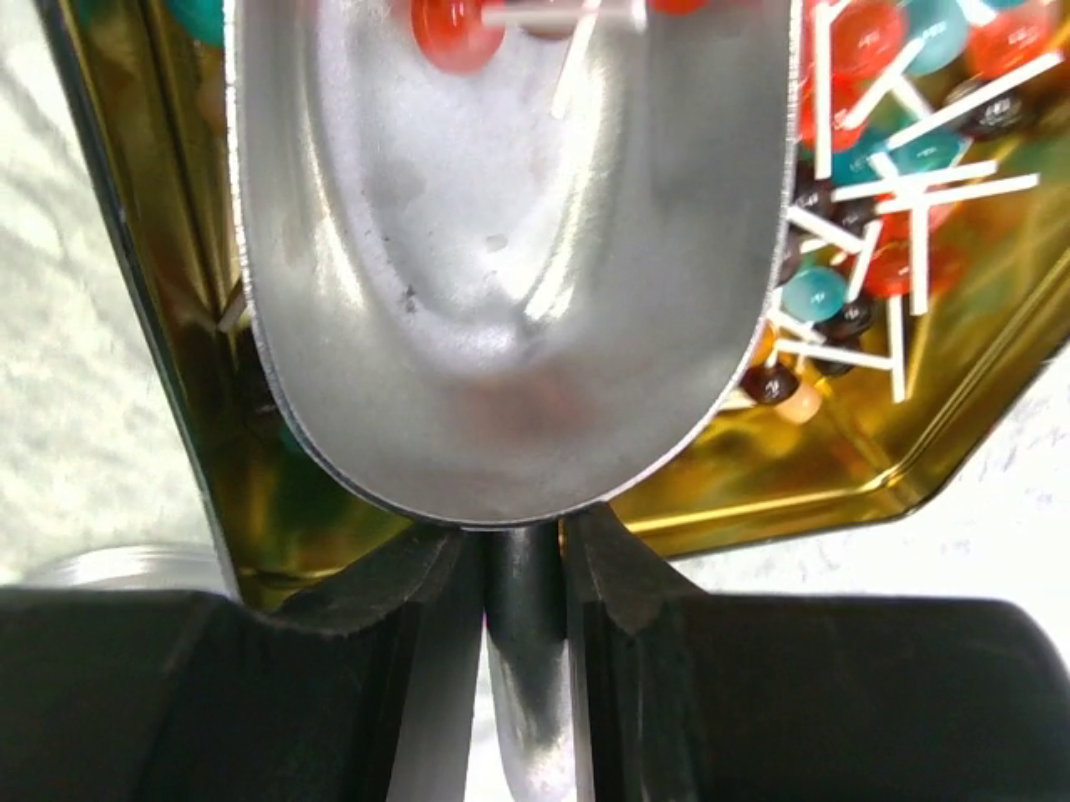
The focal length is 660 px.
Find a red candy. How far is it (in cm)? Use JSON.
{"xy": [455, 40], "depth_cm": 9.9}
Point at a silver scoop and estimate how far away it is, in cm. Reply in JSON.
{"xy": [507, 299], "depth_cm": 12.3}
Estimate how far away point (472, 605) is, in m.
0.10
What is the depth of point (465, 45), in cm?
10.1
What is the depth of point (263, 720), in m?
0.04
